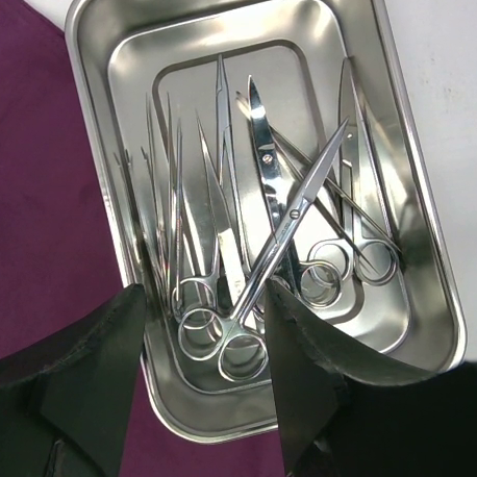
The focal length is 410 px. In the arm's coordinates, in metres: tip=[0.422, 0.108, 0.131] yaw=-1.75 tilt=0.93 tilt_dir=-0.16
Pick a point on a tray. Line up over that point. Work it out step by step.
Tray: at (145, 43)
Spot straight below the gripper: (215, 279)
Offset right in the picture ~ -0.040 m
Offset up in the picture ~ 0.142 m
Picture right, in the arm's axes = (cos(yaw), sin(yaw)) = (cos(-1.75), sin(-1.75)) = (-0.178, -0.984)
Picture up, in the arm's axes = (-sin(yaw), cos(yaw)) = (0.984, -0.178)
Move = offset right * picture right + offset up * picture up = -0.040 * (-0.178, -0.984) + 0.142 * (0.984, -0.178) = (0.147, 0.014) m
Goal = tip + move = (0.422, 0.108) + (0.147, 0.014) = (0.569, 0.122) m
Distance to move = sqrt(0.147**2 + 0.014**2) = 0.148 m
Already lined up (within 0.02 m)? 0.148 >= 0.02, so no
